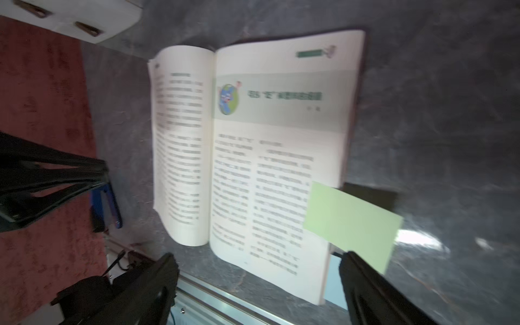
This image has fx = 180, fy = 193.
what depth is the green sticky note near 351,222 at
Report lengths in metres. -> 0.178 metres
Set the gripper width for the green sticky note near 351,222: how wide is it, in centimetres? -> 5.4 centimetres
